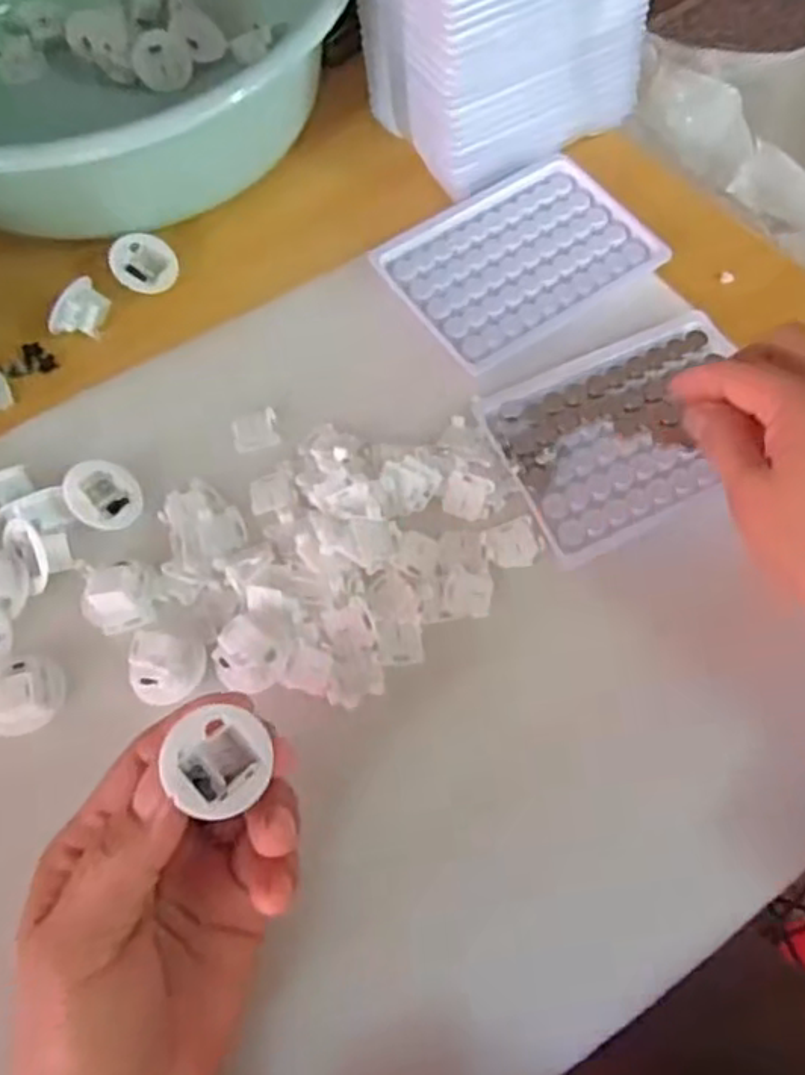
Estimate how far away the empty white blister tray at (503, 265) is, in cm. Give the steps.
Edge pixels: (418, 317), (615, 199)
True size ≈ 12.1 cm
Size in the image = √((615 − 418)² + (317 − 199)²) = 230 px
Focal length ≈ 850 px
Depth = focal length × true size ÷ size in the image = 850 × 12.1 ÷ 230 = 44.7 cm
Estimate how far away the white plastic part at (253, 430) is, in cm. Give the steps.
Edge pixels: (232, 437), (278, 425)
True size ≈ 2.3 cm
Size in the image = √((278 − 232)² + (437 − 425)²) = 48 px
Depth = focal length × true size ÷ size in the image = 850 × 2.3 ÷ 48 = 40.7 cm
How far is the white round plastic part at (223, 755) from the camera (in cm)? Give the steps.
Edge pixels: (216, 702), (216, 823)
True size ≈ 3.8 cm
Size in the image = 823 − 702 = 121 px
Depth = focal length × true size ÷ size in the image = 850 × 3.8 ÷ 121 = 26.7 cm
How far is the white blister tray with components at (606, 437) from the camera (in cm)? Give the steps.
Edge pixels: (504, 457), (732, 348)
True size ≈ 12.0 cm
Size in the image = √((732 − 504)² + (457 − 348)²) = 253 px
Depth = focal length × true size ÷ size in the image = 850 × 12.0 ÷ 253 = 40.3 cm
